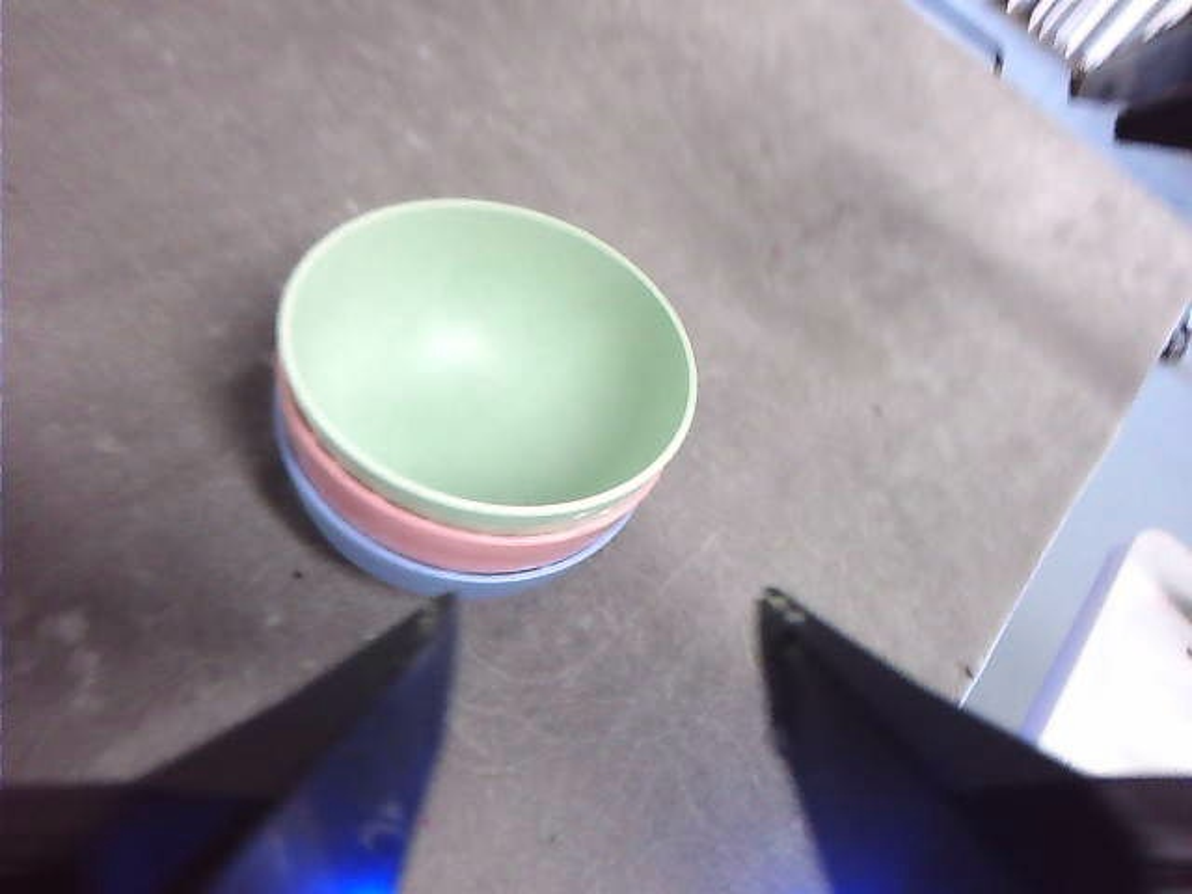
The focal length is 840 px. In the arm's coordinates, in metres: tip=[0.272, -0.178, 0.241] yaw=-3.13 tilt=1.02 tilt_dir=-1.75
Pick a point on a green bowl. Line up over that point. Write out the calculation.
Green bowl: pixel (487, 364)
Spot straight below the gripper: (427, 882)
Error right in the image ≈ -0.005 m, ignoring height (the point only appears right of the landing spot because of the viewpoint)
Error up in the image ≈ 0.214 m
Image right, in the arm's axes = (cos(yaw), sin(yaw)) = (cos(-3.13), sin(-3.13)) = (-1.000, -0.012)
Image up, in the arm's axes = (-sin(yaw), cos(yaw)) = (0.012, -1.000)
Move = error right × image right + error up × image up = -0.005 × (-1.000, -0.012) + 0.214 × (0.012, -1.000) = (0.008, -0.214) m
New position = tip + move = (0.272, -0.178) + (0.008, -0.214) = (0.280, -0.392) m
Distance to move = √(0.008² + (-0.214)²) = 0.214 m
Lined up before moving (within 0.02 m)? 0.214 ≥ 0.02, so no
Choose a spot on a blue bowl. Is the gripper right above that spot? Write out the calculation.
Blue bowl: pixel (362, 550)
Spot straight below the gripper: (427, 882)
Error right in the image ≈ -0.043 m
Error up in the image ≈ 0.090 m
Image right, in the arm's axes = (cos(yaw), sin(yaw)) = (cos(-3.13), sin(-3.13)) = (-1.000, -0.012)
Image up, in the arm's axes = (-sin(yaw), cos(yaw)) = (0.012, -1.000)
Move = error right × image right + error up × image up = -0.043 × (-1.000, -0.012) + 0.090 × (0.012, -1.000) = (0.044, -0.089) m
New position = tip + move = (0.272, -0.178) + (0.044, -0.089) = (0.316, -0.267) m
Distance to move = √(0.044² + (-0.089)²) = 0.099 m
Lined up (within 0.02 m)? 0.099 ≥ 0.02, so no
